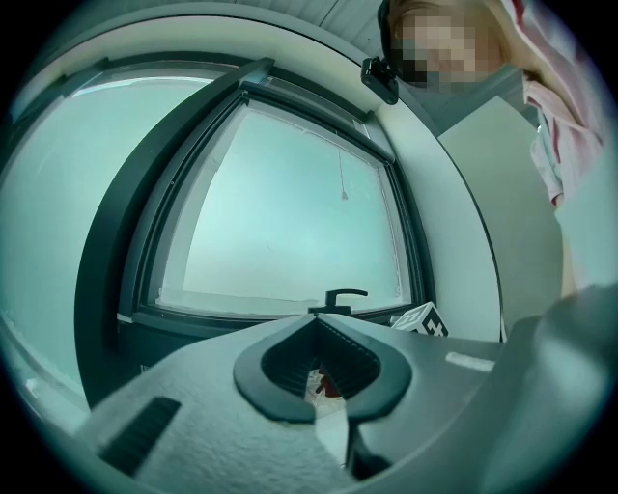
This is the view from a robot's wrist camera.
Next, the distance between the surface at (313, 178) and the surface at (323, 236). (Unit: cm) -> 21.8 centimetres
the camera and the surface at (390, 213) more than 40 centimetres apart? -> yes
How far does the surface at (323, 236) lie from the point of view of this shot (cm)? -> 43.4 centimetres
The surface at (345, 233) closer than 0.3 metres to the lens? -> no
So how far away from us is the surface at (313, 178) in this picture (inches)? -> 19.2 inches
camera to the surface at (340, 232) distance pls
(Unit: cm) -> 47.3 centimetres
